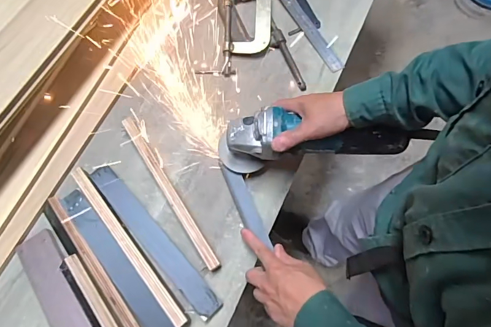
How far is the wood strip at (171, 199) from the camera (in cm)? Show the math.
Endpoints: (125, 118), (216, 270)
Actual size: about 29.0 cm
Size in pixels = sqrt((216 - 125)^2 + (270 - 118)^2) = 177 px
Focal length: about 370 px
Distance = focal length * actual size / size in pixels = 370 * 29.0 / 177 = 60.6 cm
